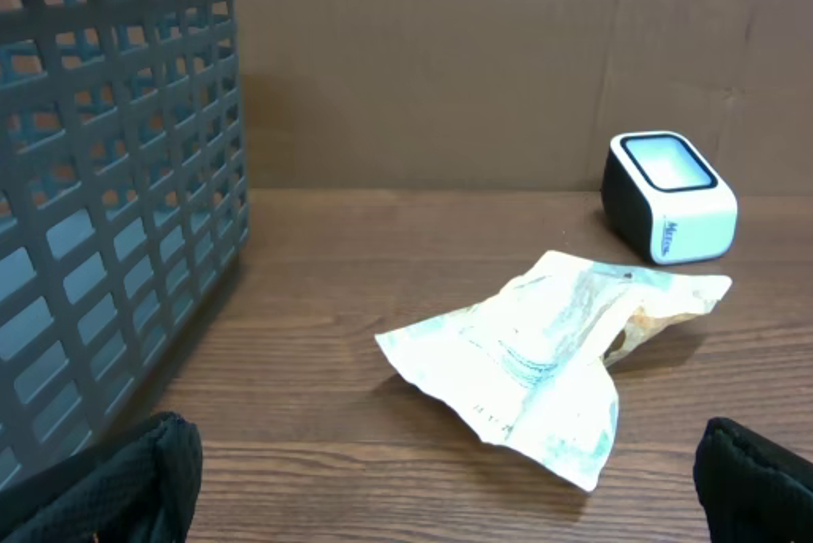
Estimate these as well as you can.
Prompt: The white barcode scanner within 80 centimetres of the fingers' ends?
Response: Yes.

